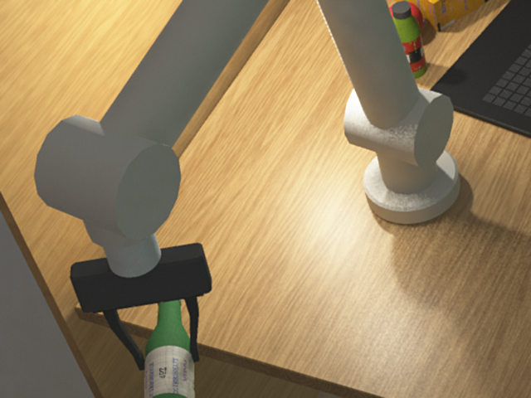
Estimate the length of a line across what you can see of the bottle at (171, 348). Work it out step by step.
Real size ~ 5.4 cm
Edges: (145, 348), (188, 348)
Apparent size = 188 - 145 = 43 px
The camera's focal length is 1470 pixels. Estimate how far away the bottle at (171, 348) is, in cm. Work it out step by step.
Distance from the camera = focal length * real size / apparent size = 1470 * 5.4 / 43 = 184.6 cm
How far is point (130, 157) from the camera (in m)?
1.539
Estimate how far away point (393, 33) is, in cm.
193.8
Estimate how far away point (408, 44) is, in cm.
232.5
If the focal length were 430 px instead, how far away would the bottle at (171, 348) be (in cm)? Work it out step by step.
Distance from the camera = focal length * real size / apparent size = 430 * 5.4 / 43 = 54.0 cm
